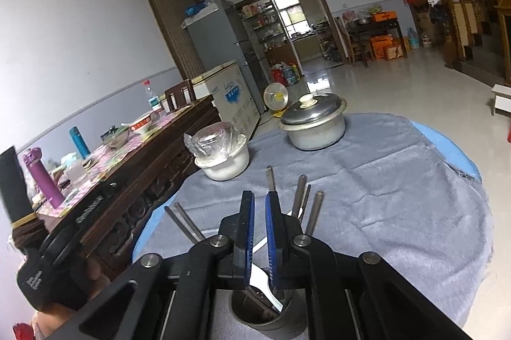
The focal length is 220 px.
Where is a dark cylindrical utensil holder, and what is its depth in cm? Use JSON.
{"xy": [289, 323], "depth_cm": 18.9}
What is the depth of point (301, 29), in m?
4.438
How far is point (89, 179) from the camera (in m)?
0.556
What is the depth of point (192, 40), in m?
2.953
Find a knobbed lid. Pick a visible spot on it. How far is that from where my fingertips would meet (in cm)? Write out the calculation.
Where the fingertips would meet: at (258, 200), depth ≈ 12.9 cm
Knobbed lid: at (312, 108), depth ≈ 61.8 cm
Forward = object depth - fingertip depth = 61.8 - 12.9 = 48.9 cm
Right of the fingertips ≈ 15.6 cm
Down from the fingertips ≈ -12.4 cm
Total distance = √(forward² + right² + down²) = √(48.9² + 15.6² + (-12.4)²) = 52.8 cm
